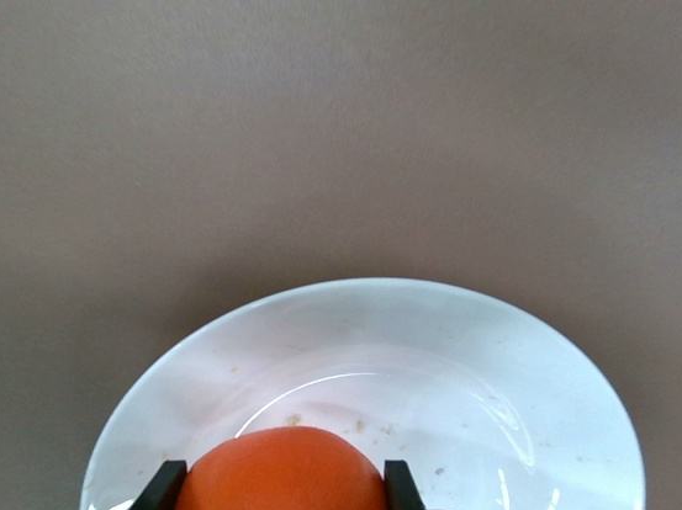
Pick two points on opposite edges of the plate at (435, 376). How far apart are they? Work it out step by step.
Real size ≈ 19.7 cm
Edge pixels: (134, 385), (639, 450)
Size in pixels = √((639 − 134)² + (450 − 385)²) = 509 px
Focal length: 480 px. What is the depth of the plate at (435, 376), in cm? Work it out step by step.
Depth = focal length × real size ÷ size in pixels = 480 × 19.7 ÷ 509 = 18.6 cm
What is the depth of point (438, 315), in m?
0.178
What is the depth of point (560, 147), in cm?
18.0
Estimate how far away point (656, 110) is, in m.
0.178
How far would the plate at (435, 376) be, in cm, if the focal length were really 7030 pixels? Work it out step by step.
Depth = focal length × real size ÷ size in pixels = 7030 × 19.7 ÷ 509 = 272.1 cm
